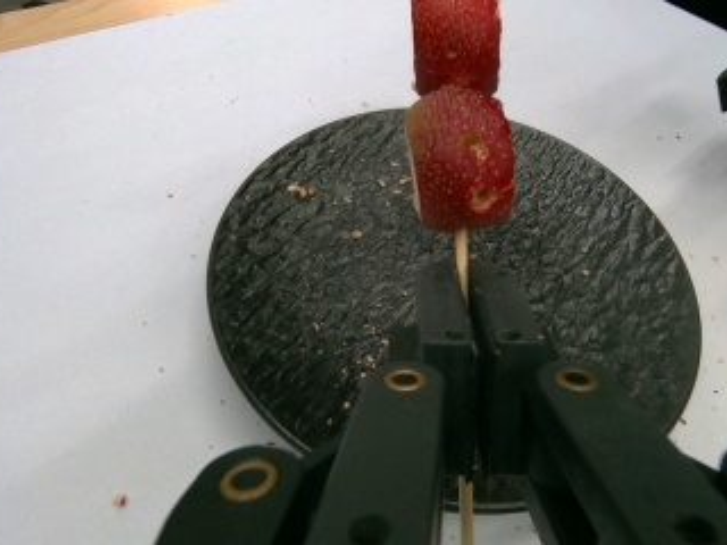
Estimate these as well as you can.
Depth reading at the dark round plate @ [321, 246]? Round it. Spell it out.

Twenty-two centimetres.

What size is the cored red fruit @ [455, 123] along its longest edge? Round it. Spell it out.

Three centimetres.

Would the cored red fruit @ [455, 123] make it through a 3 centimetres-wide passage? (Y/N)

Y.

